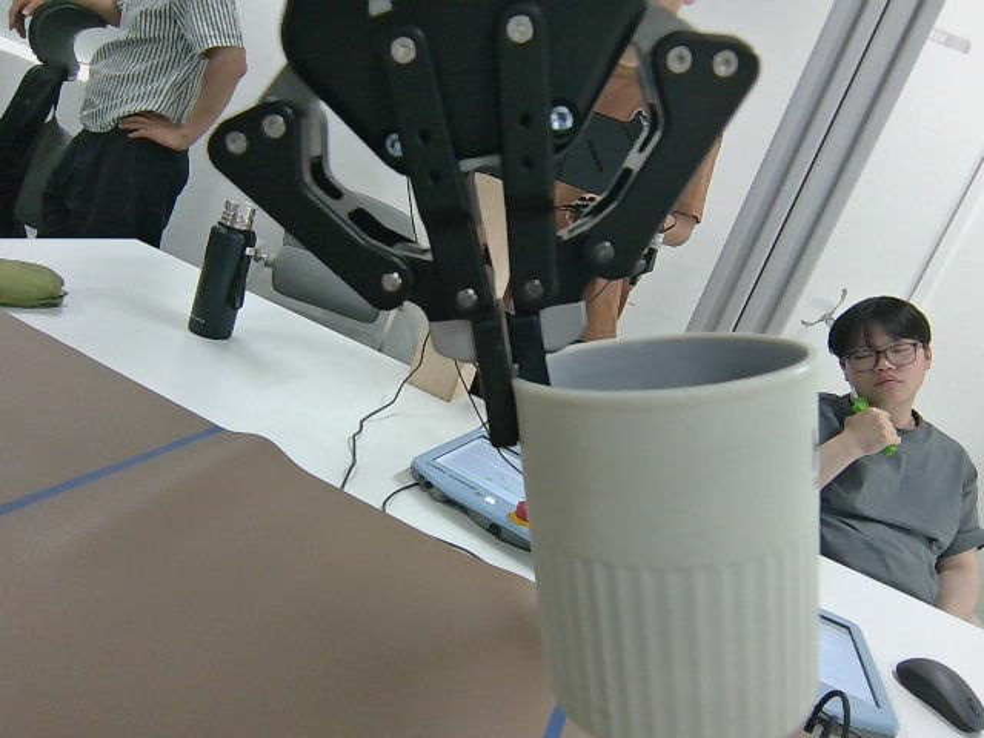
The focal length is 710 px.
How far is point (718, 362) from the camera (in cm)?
20.8
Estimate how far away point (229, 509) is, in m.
0.581
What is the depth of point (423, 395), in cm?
126.5
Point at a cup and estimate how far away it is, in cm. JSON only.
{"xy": [671, 446], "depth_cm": 15.3}
